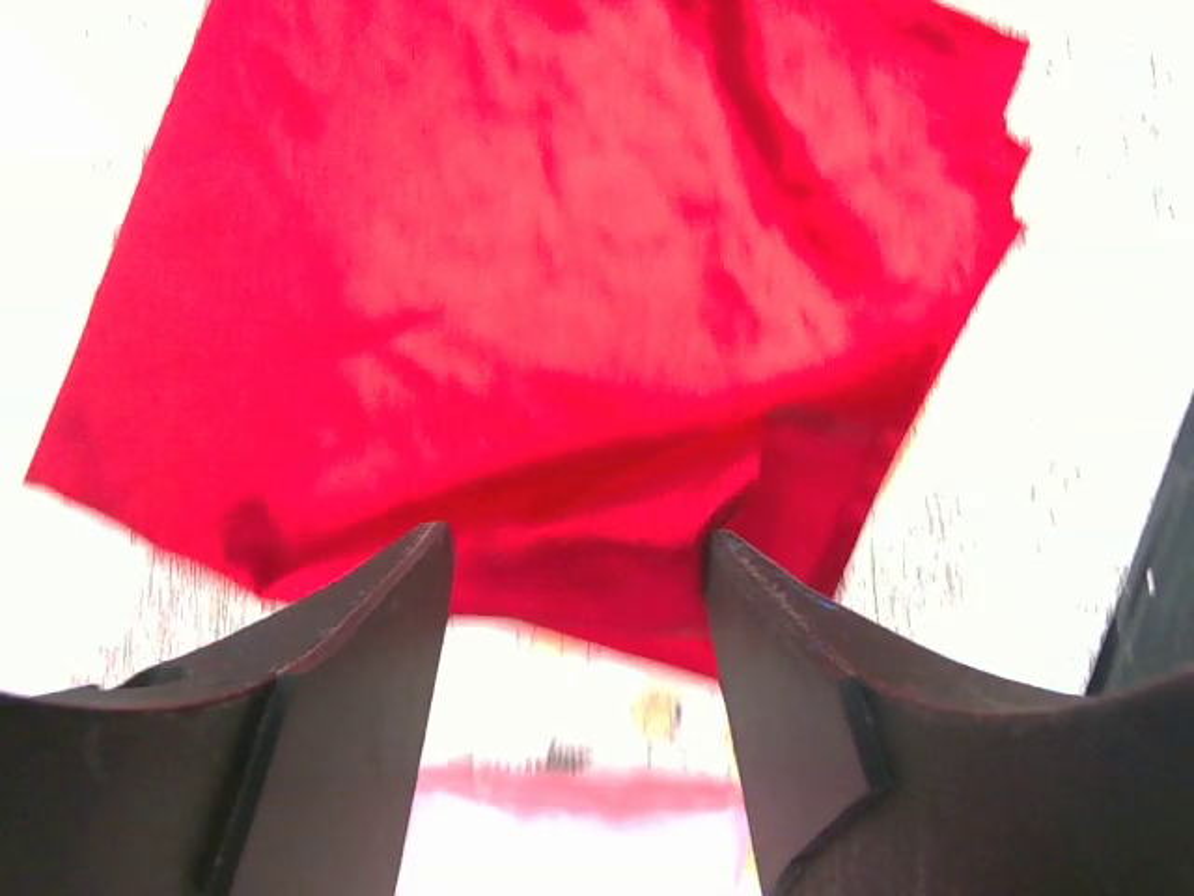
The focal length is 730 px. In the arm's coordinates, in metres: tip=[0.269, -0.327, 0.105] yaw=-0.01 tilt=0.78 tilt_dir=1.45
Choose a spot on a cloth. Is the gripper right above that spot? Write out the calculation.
Cloth: pixel (590, 284)
Spot straight below the gripper: (549, 484)
Offset right in the picture ≈ 0.012 m
Offset up in the picture ≈ 0.062 m
Picture right, in the arm's axes = (cos(yaw), sin(yaw)) = (cos(-0.01), sin(-0.01)) = (1.000, -0.010)
Picture up, in the arm's axes = (-sin(yaw), cos(yaw)) = (0.010, 1.000)
Move = offset right × picture right + offset up × picture up = 0.012 × (1.000, -0.010) + 0.062 × (0.010, 1.000) = (0.013, 0.062) m
Goal = tip + move = (0.269, -0.327) + (0.013, 0.062) = (0.282, -0.265) m
Length of the move = √(0.013² + 0.062²) = 0.063 m
Lined up (within 0.02 m)? 0.063 ≥ 0.02, so no
